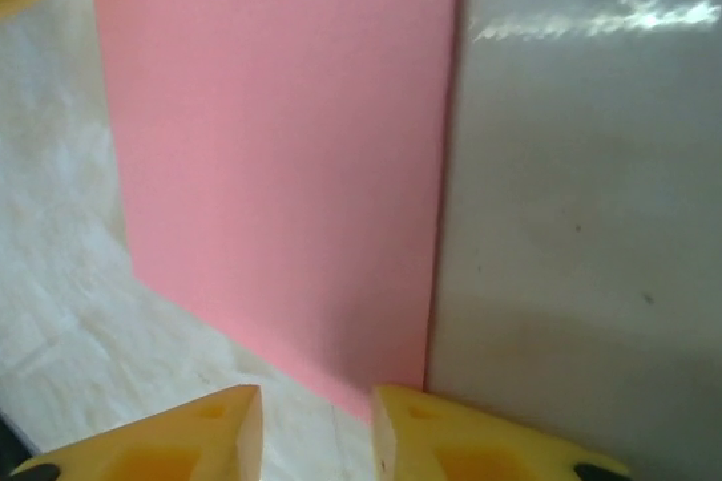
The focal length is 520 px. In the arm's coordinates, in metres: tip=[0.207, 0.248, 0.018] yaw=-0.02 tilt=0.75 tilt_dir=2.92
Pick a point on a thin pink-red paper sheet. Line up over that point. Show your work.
Thin pink-red paper sheet: pixel (278, 19)
Spot straight below the gripper: (352, 383)
Offset right in the picture ~ -0.015 m
Offset up in the picture ~ 0.067 m
Picture right, in the arm's axes = (cos(yaw), sin(yaw)) = (cos(-0.02), sin(-0.02)) = (1.000, -0.020)
Picture up, in the arm's axes = (-sin(yaw), cos(yaw)) = (0.020, 1.000)
Move = offset right * picture right + offset up * picture up = -0.015 * (1.000, -0.020) + 0.067 * (0.020, 1.000) = (-0.014, 0.067) m
New position = tip + move = (0.207, 0.248) + (-0.014, 0.067) = (0.193, 0.315) m
Distance to move = sqrt((-0.014)**2 + 0.067**2) = 0.068 m
Already lined up (within 0.02 m)? 0.068 >= 0.02, so no
